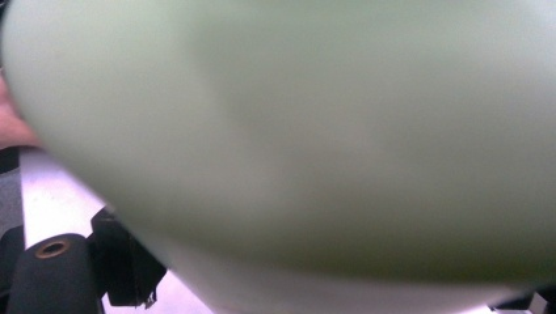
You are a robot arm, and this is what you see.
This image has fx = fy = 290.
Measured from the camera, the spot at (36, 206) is 9.7 inches away.
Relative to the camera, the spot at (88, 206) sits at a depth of 9.8 inches.
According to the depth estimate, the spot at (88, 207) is 9.8 inches from the camera.
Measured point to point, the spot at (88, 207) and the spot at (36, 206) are 1.7 inches apart.
